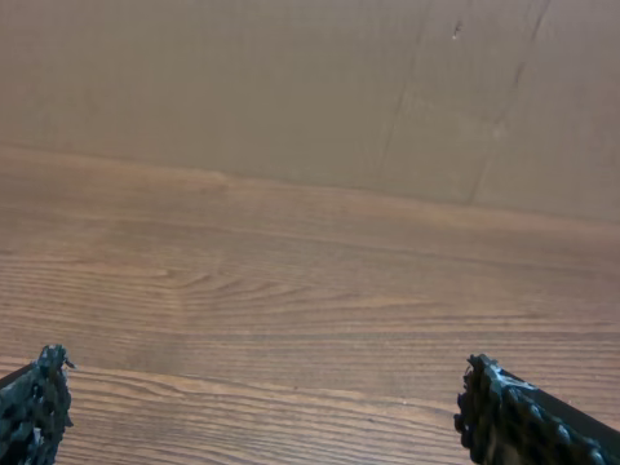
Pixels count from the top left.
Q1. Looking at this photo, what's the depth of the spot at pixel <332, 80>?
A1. 56.2 centimetres

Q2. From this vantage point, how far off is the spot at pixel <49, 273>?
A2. 35.8 centimetres

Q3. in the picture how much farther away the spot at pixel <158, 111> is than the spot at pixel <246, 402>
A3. 28.0 centimetres

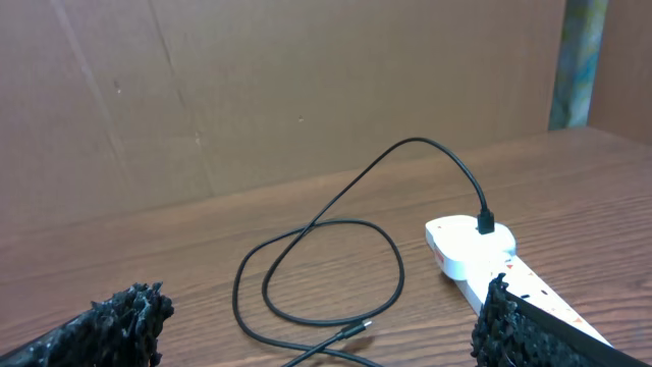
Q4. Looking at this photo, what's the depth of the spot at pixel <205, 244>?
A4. 48.6 centimetres

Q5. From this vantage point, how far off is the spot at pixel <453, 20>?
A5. 54.7 centimetres

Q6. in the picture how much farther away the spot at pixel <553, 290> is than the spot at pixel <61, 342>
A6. 24.3 centimetres

